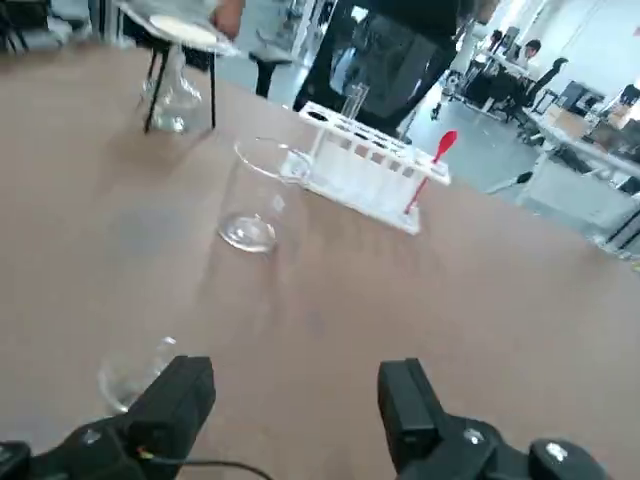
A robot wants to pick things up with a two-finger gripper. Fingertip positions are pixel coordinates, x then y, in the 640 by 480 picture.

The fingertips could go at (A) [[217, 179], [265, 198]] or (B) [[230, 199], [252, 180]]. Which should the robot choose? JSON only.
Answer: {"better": "B", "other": "finger_hits_object"}

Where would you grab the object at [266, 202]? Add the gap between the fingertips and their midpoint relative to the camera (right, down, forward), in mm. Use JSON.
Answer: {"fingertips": [[214, 177], [296, 203]], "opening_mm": 84, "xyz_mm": [-66, -53, 383]}

